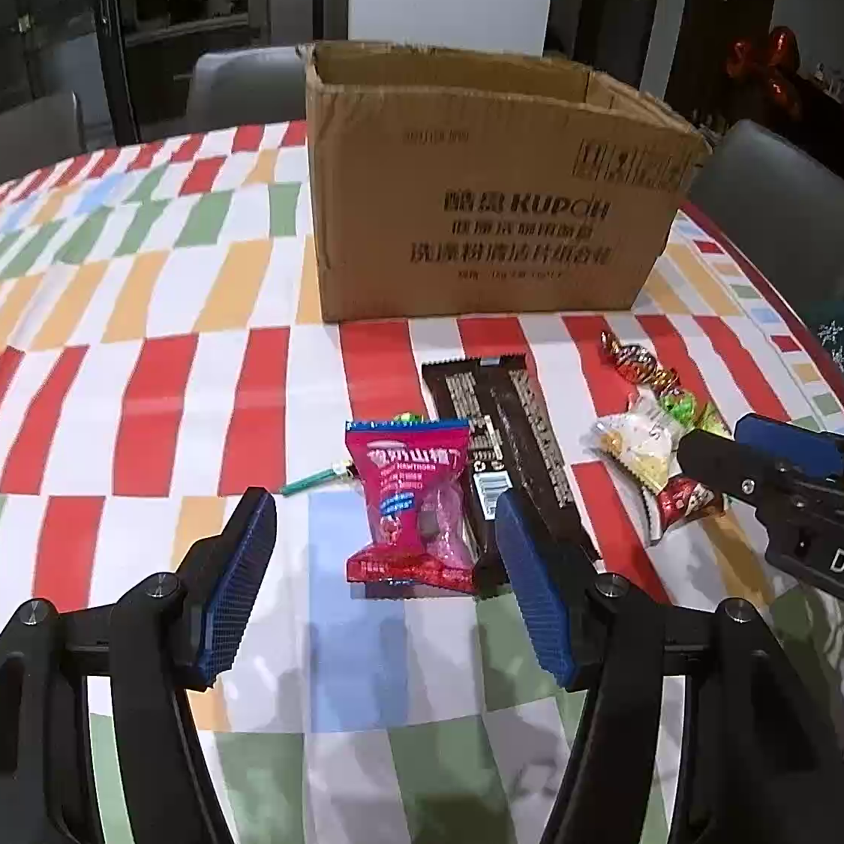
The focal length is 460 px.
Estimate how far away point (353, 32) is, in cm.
105.6
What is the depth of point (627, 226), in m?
0.253
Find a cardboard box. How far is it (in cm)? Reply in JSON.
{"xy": [488, 199], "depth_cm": 23.3}
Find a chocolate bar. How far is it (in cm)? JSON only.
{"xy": [503, 440], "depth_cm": 22.2}
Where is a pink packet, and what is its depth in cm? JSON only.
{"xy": [412, 506], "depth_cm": 18.2}
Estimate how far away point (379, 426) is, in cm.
20.4
